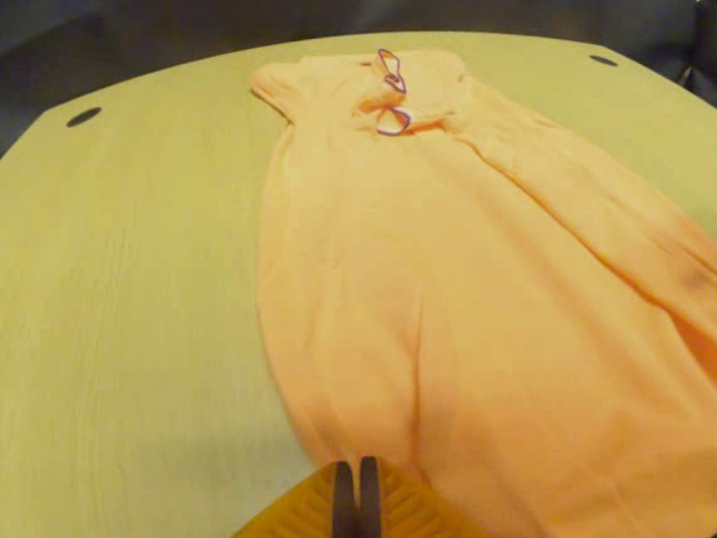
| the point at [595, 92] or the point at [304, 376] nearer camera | the point at [304, 376] |
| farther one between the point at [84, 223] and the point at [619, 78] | the point at [619, 78] |
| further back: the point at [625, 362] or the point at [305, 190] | the point at [305, 190] |
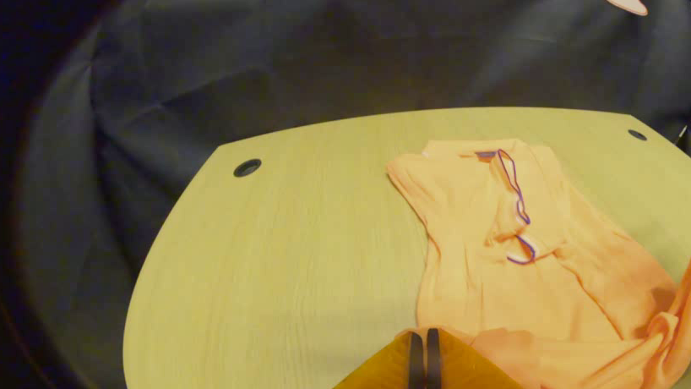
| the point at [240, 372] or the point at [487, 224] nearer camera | the point at [240, 372] |
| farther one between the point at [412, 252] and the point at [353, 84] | the point at [353, 84] |
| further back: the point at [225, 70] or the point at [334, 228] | the point at [225, 70] |
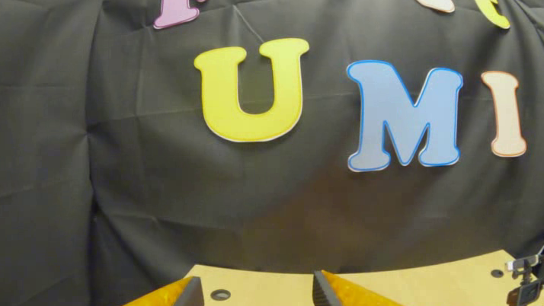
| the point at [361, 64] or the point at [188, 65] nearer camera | the point at [361, 64] |
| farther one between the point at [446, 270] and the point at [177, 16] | the point at [177, 16] |
